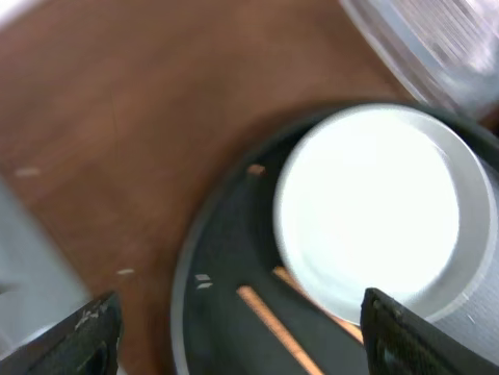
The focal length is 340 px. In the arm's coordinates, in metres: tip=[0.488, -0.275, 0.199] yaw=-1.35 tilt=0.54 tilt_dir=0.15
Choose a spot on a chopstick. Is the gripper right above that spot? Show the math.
Chopstick: pixel (281, 272)
Where the gripper would land: (232, 246)
Gap right in the picture ≈ 0.043 m
Gap up in the picture ≈ -0.022 m
Picture right, in the arm's axes = (cos(yaw), sin(yaw)) = (cos(-1.35), sin(-1.35)) = (0.219, -0.976)
Picture up, in the arm's axes = (-sin(yaw), cos(yaw)) = (0.976, 0.219)
Move = gap right * picture right + gap up * picture up = 0.043 * (0.219, -0.976) + (-0.022) * (0.976, 0.219) = (-0.012, -0.047) m
New position = tip + move = (0.488, -0.275) + (-0.012, -0.047) = (0.476, -0.322) m
Length of the move = sqrt((-0.012)^2 + (-0.047)^2) = 0.049 m
Lined up (within 0.02 m)? 0.049 >= 0.02, so no
